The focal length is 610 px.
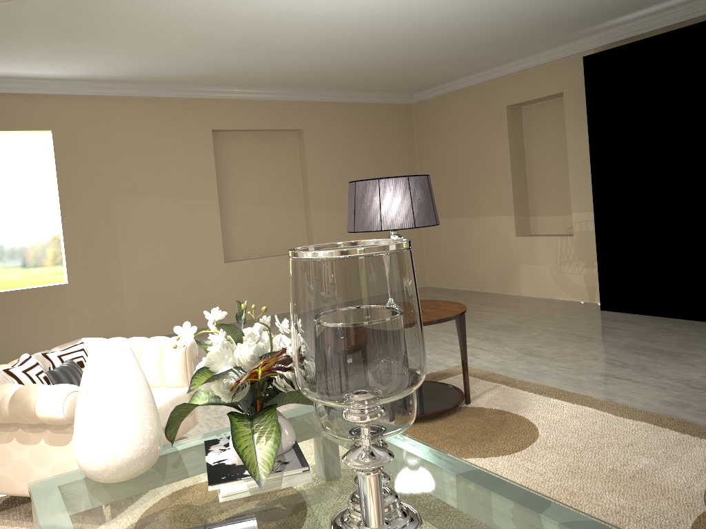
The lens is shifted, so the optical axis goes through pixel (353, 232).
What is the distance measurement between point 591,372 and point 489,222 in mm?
3186

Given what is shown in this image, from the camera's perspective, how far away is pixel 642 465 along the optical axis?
226 cm

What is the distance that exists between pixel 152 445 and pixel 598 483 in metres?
1.53

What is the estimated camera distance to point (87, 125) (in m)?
5.45

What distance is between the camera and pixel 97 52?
456 cm

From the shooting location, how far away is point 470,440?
8.67ft

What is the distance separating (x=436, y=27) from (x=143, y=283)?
136 inches

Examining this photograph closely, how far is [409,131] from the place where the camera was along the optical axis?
7.41 meters

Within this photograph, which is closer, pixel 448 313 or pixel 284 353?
pixel 284 353

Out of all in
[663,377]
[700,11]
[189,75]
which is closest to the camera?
[663,377]

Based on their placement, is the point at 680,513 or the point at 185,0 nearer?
the point at 680,513

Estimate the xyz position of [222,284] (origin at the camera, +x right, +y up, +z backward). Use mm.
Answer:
(-1307, -524, -6110)

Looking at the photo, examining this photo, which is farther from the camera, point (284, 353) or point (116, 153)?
point (116, 153)

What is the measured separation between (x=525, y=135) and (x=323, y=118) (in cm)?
217

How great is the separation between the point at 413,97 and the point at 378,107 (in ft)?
1.63

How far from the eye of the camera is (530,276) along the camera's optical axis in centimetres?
614

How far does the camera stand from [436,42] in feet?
16.7

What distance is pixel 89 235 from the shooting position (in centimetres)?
544

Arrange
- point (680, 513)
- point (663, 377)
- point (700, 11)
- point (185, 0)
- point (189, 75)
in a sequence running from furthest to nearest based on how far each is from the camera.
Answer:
point (189, 75), point (700, 11), point (185, 0), point (663, 377), point (680, 513)

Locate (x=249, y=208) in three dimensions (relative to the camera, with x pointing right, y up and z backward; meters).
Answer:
(-1.09, 0.25, -6.43)

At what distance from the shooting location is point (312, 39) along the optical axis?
15.4ft

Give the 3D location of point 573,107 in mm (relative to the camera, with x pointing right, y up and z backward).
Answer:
(1996, 1125, -5532)

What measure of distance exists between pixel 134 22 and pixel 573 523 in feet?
16.3
